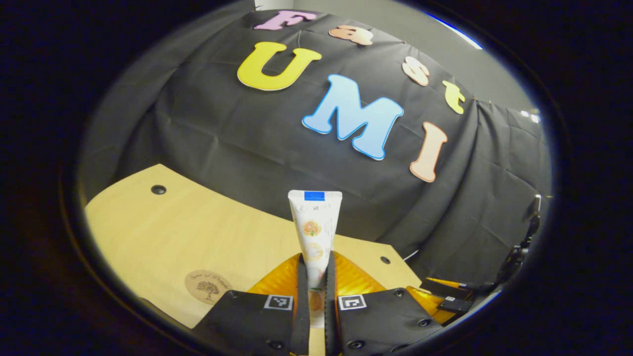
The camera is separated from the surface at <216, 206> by 49.2 cm.
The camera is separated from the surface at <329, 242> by 10.7 cm.
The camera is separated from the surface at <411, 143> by 74.7 cm.
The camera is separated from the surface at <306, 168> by 73.3 cm.
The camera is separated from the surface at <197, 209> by 40.9 cm.
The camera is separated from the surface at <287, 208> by 77.1 cm.
